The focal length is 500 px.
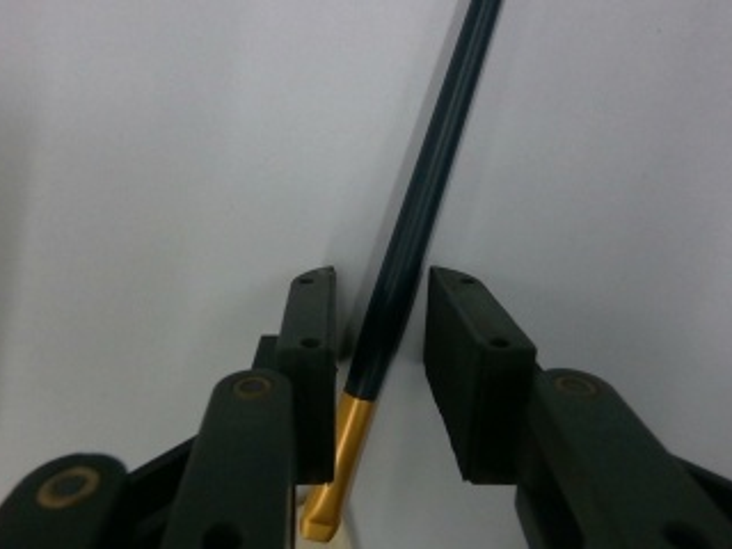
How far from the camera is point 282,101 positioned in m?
0.102

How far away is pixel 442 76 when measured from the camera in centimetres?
10.1

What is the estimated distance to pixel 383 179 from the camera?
0.104 metres

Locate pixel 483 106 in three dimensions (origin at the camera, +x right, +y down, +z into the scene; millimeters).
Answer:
(24, -34, 102)

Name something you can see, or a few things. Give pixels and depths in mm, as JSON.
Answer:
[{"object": "rod", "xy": [431, 172], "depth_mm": 101}]

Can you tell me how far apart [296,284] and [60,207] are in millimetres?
59

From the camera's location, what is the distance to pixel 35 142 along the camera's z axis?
103 millimetres

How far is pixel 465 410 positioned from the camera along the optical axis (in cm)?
7.3

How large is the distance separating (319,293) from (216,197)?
0.037 m

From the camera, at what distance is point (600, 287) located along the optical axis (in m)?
0.106

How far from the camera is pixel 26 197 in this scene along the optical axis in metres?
0.105

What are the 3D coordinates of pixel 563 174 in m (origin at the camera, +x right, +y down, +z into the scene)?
(0.040, -0.020, 0.103)

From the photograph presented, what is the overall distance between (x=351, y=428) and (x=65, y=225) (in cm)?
7.7

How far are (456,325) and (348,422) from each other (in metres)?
0.042

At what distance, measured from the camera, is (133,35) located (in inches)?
3.96
